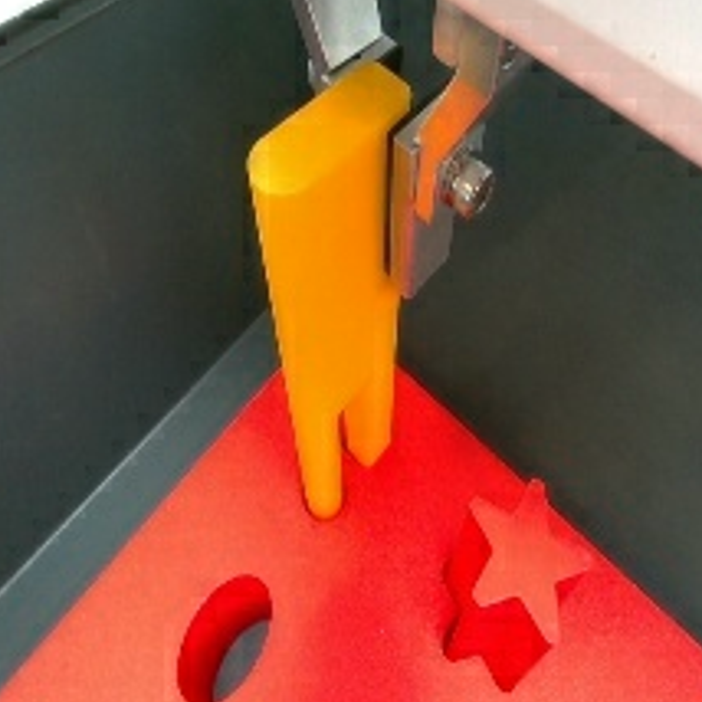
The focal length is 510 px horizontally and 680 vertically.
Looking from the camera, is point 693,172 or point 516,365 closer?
point 693,172

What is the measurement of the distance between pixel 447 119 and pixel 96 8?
0.169m

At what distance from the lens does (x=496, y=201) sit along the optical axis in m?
0.235

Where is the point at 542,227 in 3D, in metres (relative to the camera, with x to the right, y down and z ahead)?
(0.086, -0.041, 0.225)

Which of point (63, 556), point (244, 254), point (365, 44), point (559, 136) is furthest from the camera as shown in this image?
point (244, 254)

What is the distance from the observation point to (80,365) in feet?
0.804

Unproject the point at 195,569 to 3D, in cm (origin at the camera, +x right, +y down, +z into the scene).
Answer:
(-5.8, 6.2, 19.5)

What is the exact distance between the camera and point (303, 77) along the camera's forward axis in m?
0.287

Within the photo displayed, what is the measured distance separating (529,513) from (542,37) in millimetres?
105

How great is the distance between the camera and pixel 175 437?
0.905 feet

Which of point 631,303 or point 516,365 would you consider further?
point 516,365

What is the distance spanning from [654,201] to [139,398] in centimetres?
25.1

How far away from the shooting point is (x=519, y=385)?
0.769ft

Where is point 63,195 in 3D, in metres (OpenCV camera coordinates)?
(-0.122, -0.050, 0.219)

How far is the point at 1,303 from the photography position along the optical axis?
0.705 feet

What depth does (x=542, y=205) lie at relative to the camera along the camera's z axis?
0.224m

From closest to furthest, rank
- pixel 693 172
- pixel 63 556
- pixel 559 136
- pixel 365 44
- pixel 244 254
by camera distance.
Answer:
pixel 365 44, pixel 693 172, pixel 559 136, pixel 63 556, pixel 244 254

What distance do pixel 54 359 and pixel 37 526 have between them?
0.064 m

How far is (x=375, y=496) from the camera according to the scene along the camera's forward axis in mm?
205

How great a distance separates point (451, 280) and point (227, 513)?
0.131m

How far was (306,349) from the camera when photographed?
14.4 cm

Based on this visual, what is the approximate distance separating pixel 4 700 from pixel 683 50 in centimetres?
22.8

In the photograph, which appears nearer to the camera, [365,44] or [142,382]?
[365,44]
